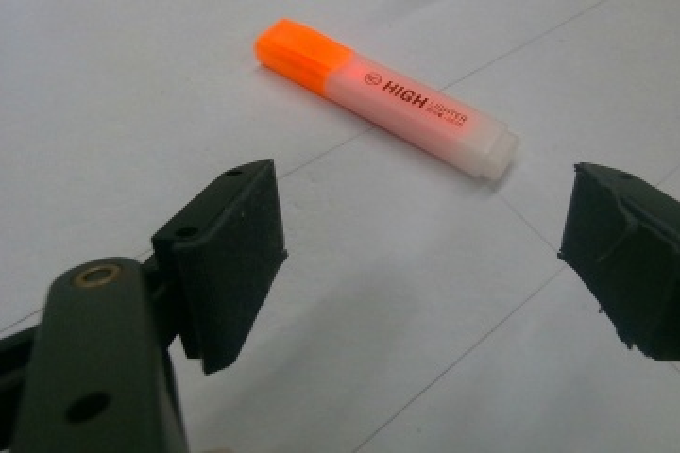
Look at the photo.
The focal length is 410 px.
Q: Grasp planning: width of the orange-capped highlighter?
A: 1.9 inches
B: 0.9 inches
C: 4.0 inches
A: B
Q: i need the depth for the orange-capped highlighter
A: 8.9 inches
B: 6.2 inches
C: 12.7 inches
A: B
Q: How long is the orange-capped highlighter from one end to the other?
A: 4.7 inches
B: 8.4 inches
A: A
